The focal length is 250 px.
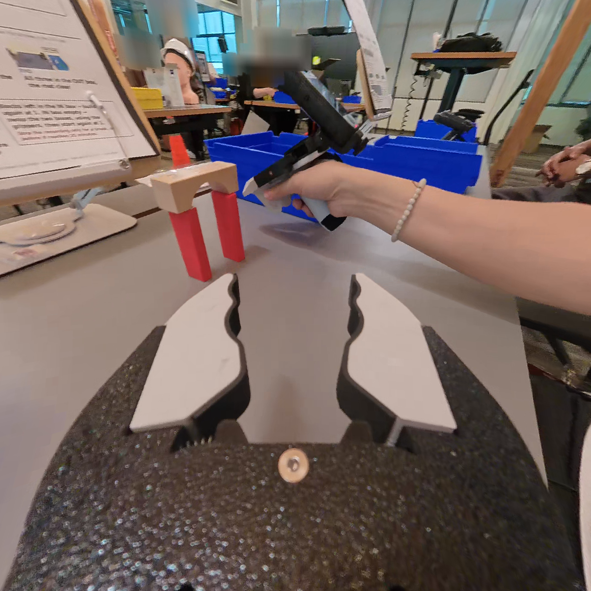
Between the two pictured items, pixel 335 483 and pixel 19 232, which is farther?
pixel 19 232

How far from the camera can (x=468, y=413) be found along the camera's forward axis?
0.062 metres

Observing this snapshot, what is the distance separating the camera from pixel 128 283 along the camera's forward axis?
0.305 meters

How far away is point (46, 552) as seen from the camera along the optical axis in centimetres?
4.2

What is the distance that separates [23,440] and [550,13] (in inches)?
307.33

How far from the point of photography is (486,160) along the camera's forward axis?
100.8 cm

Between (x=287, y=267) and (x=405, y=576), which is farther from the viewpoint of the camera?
(x=287, y=267)

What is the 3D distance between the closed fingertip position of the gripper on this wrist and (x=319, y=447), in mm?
101

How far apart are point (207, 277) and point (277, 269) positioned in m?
0.091

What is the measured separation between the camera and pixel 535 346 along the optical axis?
119.6 cm

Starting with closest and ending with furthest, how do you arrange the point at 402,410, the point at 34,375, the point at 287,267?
the point at 402,410
the point at 34,375
the point at 287,267

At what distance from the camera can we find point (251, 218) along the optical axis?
1.527 feet

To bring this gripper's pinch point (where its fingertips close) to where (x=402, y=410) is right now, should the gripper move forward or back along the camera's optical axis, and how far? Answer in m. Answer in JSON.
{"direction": "back", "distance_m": 0.080}

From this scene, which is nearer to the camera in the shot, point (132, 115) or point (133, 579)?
point (133, 579)

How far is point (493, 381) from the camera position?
21.3 cm

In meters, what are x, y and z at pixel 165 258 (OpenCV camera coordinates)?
(-0.183, -0.052, 0.349)

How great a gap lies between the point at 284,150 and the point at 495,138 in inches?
235.12

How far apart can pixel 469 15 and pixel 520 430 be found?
314.31 inches

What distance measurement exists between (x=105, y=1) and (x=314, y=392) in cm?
754.3

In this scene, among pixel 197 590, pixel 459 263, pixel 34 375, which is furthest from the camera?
pixel 459 263

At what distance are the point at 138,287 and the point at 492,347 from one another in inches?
15.37

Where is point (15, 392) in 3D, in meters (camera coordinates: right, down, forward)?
(-0.220, 0.076, 0.194)

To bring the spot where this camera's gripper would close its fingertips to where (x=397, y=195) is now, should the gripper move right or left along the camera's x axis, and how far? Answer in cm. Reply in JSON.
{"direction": "right", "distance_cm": 10.9}

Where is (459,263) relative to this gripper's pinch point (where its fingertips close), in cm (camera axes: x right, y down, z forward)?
(16.9, -2.3, 11.2)

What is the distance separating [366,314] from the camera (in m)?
0.095

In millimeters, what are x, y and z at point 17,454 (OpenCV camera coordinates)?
(-182, 104, 163)

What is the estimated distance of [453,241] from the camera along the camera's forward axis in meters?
0.246
